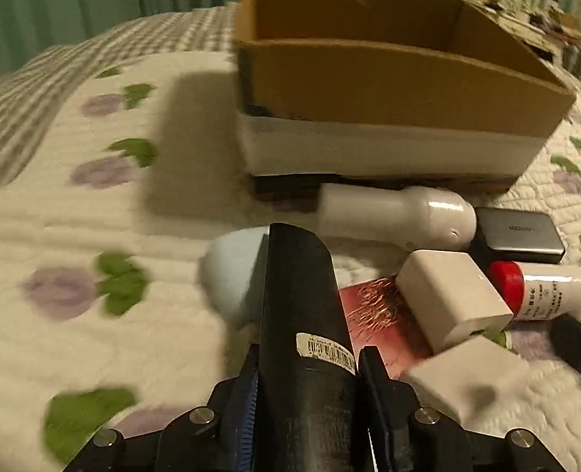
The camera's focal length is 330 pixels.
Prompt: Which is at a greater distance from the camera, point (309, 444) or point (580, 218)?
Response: point (580, 218)

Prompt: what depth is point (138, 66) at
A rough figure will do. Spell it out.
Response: thirty centimetres

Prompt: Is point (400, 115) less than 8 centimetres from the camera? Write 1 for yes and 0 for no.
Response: 0

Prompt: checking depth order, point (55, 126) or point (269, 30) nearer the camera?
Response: point (55, 126)

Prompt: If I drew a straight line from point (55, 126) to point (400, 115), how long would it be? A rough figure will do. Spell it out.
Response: twenty-eight centimetres

